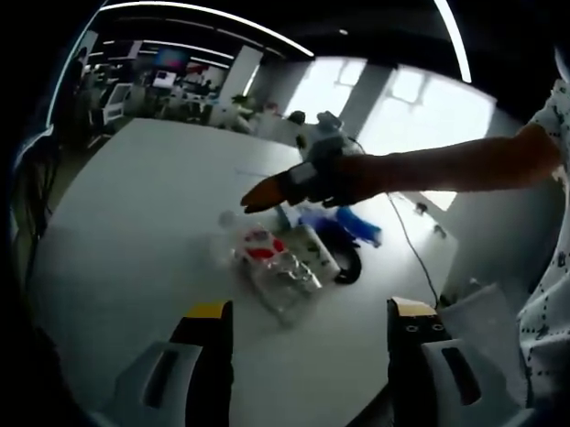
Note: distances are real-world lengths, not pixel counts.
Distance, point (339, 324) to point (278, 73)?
Roughly 5896 mm in a straight line.

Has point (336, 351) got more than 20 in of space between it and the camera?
No.

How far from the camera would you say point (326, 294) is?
267 mm.

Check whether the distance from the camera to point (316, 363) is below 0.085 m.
No.

